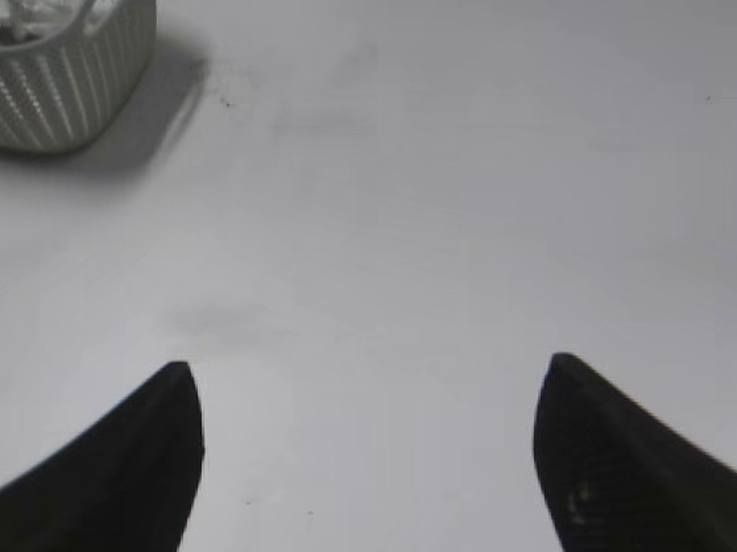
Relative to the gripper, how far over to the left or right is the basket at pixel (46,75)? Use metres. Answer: Something like 0.164 metres left.
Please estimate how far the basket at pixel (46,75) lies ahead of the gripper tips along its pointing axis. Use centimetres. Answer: Looks like 25.5 centimetres.
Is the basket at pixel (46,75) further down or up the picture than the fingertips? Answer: The basket at pixel (46,75) is further up in the picture.
